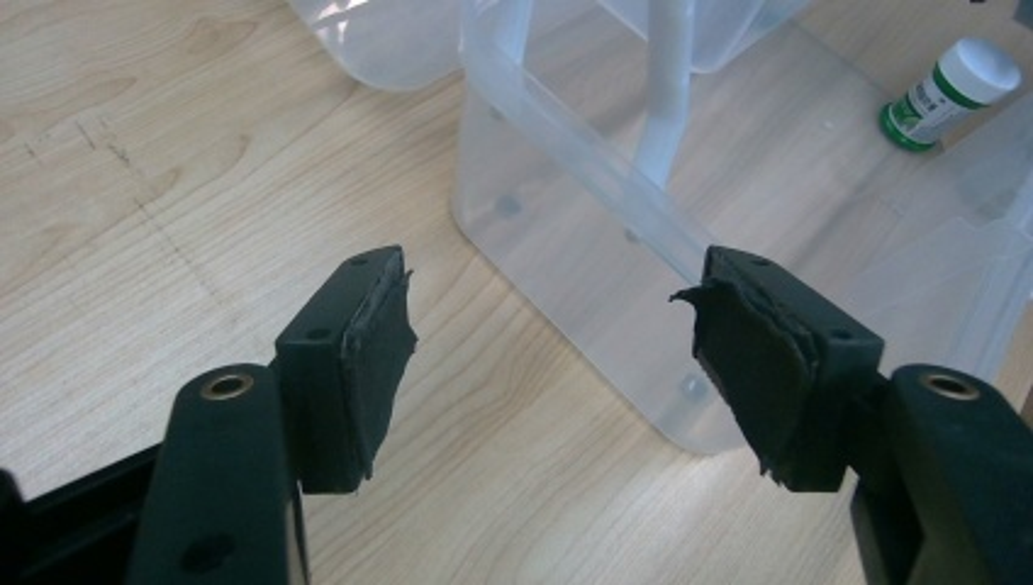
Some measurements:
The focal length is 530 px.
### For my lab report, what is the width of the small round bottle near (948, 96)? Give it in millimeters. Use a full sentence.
The breadth of the small round bottle near (948, 96) is about 33 mm.

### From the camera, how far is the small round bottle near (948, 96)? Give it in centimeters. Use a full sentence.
The small round bottle near (948, 96) sits 30 cm from the camera.

